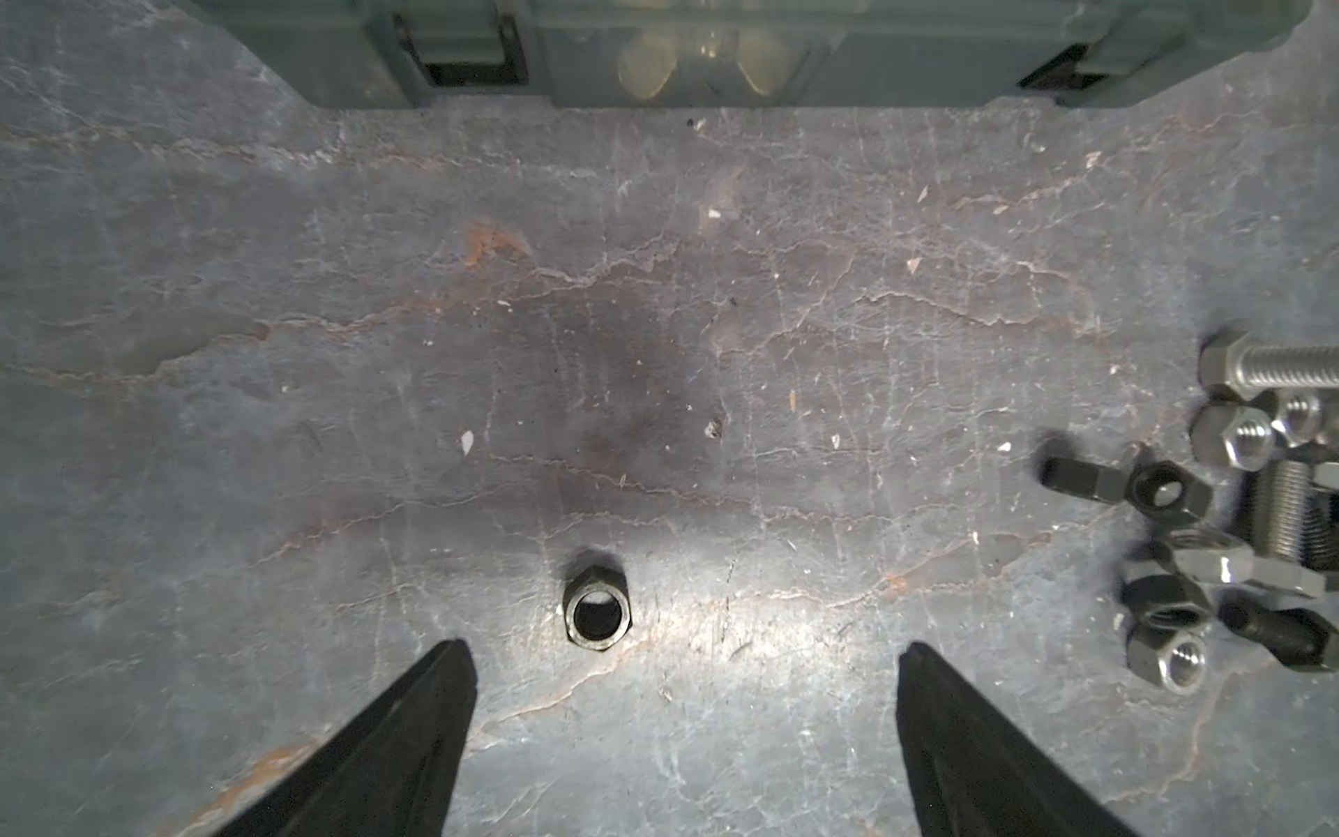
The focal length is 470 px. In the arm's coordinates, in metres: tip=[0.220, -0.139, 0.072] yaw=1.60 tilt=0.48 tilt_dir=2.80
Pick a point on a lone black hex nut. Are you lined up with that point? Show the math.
Lone black hex nut: at (598, 611)
Spot straight below the gripper: (637, 560)
Error right in the picture ≈ -0.013 m
Error up in the picture ≈ -0.012 m
Picture right, in the arm's axes = (cos(yaw), sin(yaw)) = (cos(1.60), sin(1.60)) = (-0.029, 1.000)
Picture up, in the arm's axes = (-sin(yaw), cos(yaw)) = (-1.000, -0.029)
Move = error right × picture right + error up × picture up = -0.013 × (-0.029, 1.000) + (-0.012) × (-1.000, -0.029) = (0.012, -0.013) m
Goal = tip + move = (0.220, -0.139) + (0.012, -0.013) = (0.232, -0.152) m
Length of the move = √(0.012² + (-0.013)²) = 0.018 m
Lined up (within 0.02 m)? 0.018 < 0.02, so yes
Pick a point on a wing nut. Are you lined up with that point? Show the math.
Wing nut: at (648, 65)
Spot straight below the gripper: (637, 560)
Error right in the picture ≈ 0.001 m
Error up in the picture ≈ 0.139 m
Picture right, in the arm's axes = (cos(yaw), sin(yaw)) = (cos(1.60), sin(1.60)) = (-0.029, 1.000)
Picture up, in the arm's axes = (-sin(yaw), cos(yaw)) = (-1.000, -0.029)
Move = error right × picture right + error up × picture up = 0.001 × (-0.029, 1.000) + 0.139 × (-1.000, -0.029) = (-0.139, -0.003) m
Goal = tip + move = (0.220, -0.139) + (-0.139, -0.003) = (0.081, -0.142) m
Length of the move = √((-0.139)² + (-0.003)²) = 0.139 m
Lined up (within 0.02 m)? 0.139 ≥ 0.02, so no
